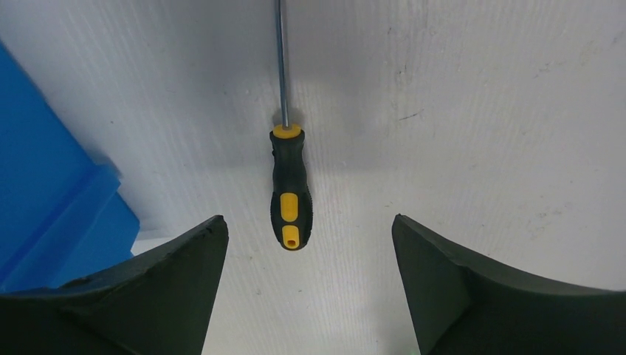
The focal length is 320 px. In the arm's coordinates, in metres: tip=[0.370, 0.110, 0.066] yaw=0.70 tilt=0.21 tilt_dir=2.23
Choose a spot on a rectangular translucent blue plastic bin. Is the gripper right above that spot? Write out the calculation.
Rectangular translucent blue plastic bin: at (68, 221)
Spot straight below the gripper: (310, 160)
Offset right in the image ≈ -0.119 m
Offset up in the image ≈ -0.003 m
Image right, in the arm's axes = (cos(yaw), sin(yaw)) = (cos(0.70), sin(0.70)) = (0.765, 0.644)
Image up, in the arm's axes = (-sin(yaw), cos(yaw)) = (-0.644, 0.765)
Move = offset right * image right + offset up * image up = -0.119 * (0.765, 0.644) + (-0.003) * (-0.644, 0.765) = (-0.089, -0.079) m
New position = tip + move = (0.370, 0.110) + (-0.089, -0.079) = (0.281, 0.031) m
Distance to move = sqrt((-0.089)^2 + (-0.079)^2) = 0.119 m
Lined up (within 0.02 m)? 0.119 >= 0.02, so no
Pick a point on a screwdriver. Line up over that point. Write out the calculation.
Screwdriver: at (292, 205)
Spot straight below the gripper: (310, 160)
Offset right in the image ≈ -0.011 m
Offset up in the image ≈ -0.016 m
Image right, in the arm's axes = (cos(yaw), sin(yaw)) = (cos(0.70), sin(0.70)) = (0.765, 0.644)
Image up, in the arm's axes = (-sin(yaw), cos(yaw)) = (-0.644, 0.765)
Move = offset right * image right + offset up * image up = -0.011 * (0.765, 0.644) + (-0.016) * (-0.644, 0.765) = (0.002, -0.019) m
New position = tip + move = (0.370, 0.110) + (0.002, -0.019) = (0.372, 0.091) m
Distance to move = sqrt(0.002^2 + (-0.019)^2) = 0.019 m
Already lined up (within 0.02 m)? 0.019 < 0.02, so yes
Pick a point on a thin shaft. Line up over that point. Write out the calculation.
Thin shaft: at (281, 41)
Spot straight below the gripper: (310, 160)
Offset right in the image ≈ -0.012 m
Offset up in the image ≈ 0.068 m
Image right, in the arm's axes = (cos(yaw), sin(yaw)) = (cos(0.70), sin(0.70)) = (0.765, 0.644)
Image up, in the arm's axes = (-sin(yaw), cos(yaw)) = (-0.644, 0.765)
Move = offset right * image right + offset up * image up = -0.012 * (0.765, 0.644) + 0.068 * (-0.644, 0.765) = (-0.053, 0.044) m
New position = tip + move = (0.370, 0.110) + (-0.053, 0.044) = (0.317, 0.154) m
Distance to move = sqrt((-0.053)^2 + 0.044^2) = 0.069 m
Already lined up (within 0.02 m)? 0.069 >= 0.02, so no
